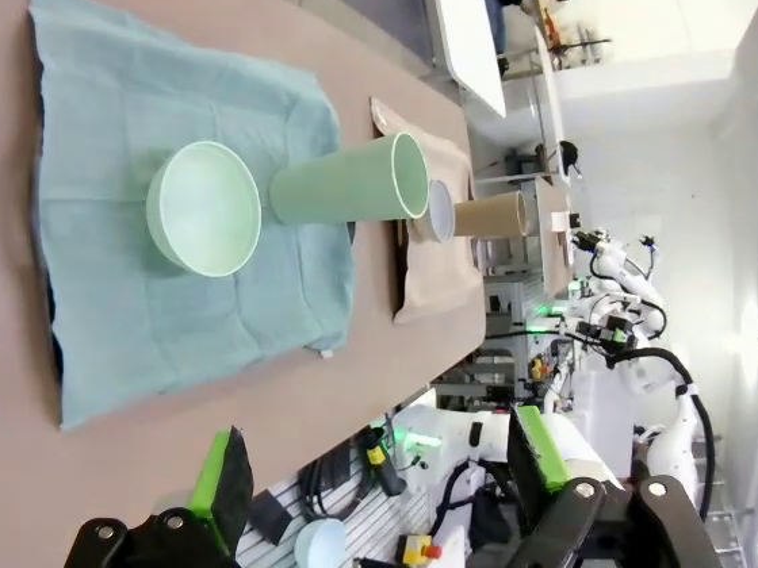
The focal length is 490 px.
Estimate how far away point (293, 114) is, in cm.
63.2
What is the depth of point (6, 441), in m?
0.296
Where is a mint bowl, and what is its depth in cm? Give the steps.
Pixel: (202, 207)
Edges: (203, 141), (203, 275)
Size in the image = 275 - 141 = 134 px
True size: about 12.4 cm
Depth = focal length * true size / size in the image = 490 * 12.4 / 134 = 45.3 cm
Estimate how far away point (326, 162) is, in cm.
52.9
